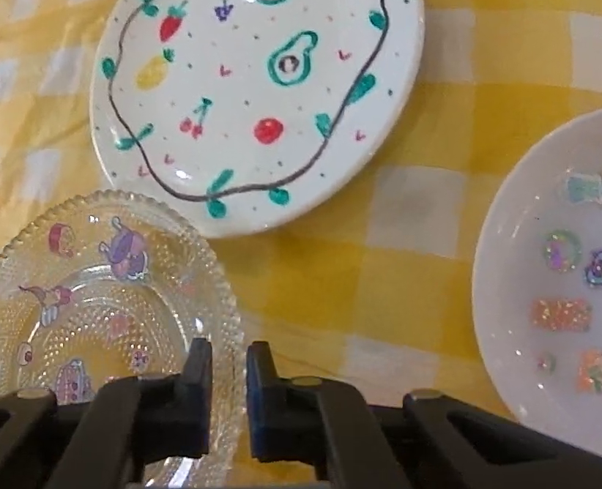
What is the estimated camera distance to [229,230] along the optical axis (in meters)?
0.185

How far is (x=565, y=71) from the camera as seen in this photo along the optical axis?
153 mm

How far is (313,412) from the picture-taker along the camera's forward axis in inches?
3.85

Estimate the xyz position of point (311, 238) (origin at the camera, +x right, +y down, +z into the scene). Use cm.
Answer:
(0.4, -0.2, 18.5)

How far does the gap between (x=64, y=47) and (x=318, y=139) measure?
167 millimetres

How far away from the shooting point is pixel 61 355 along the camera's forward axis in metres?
0.175

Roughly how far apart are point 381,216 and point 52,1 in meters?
0.235

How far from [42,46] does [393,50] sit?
208 millimetres

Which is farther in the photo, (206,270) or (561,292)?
(206,270)

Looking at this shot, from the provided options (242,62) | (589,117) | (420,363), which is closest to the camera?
(589,117)

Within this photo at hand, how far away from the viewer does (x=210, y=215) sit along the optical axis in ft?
0.621

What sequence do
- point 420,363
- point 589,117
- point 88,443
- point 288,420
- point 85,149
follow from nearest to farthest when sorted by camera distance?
1. point 88,443
2. point 288,420
3. point 589,117
4. point 420,363
5. point 85,149

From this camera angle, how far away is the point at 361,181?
0.180 m

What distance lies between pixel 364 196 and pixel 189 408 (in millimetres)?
103

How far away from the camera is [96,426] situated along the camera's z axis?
0.077m

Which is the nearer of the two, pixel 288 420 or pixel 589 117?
pixel 288 420

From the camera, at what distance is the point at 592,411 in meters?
0.137

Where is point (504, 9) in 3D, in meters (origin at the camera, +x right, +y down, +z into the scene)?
(0.070, -0.076, 0.163)

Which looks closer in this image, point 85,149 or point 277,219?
point 277,219

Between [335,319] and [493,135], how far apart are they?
0.077 m

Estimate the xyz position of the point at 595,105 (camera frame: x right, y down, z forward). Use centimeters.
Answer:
(9.1, -4.1, 14.8)

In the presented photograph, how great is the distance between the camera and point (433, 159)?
16.9 centimetres

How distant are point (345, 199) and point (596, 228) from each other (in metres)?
0.082
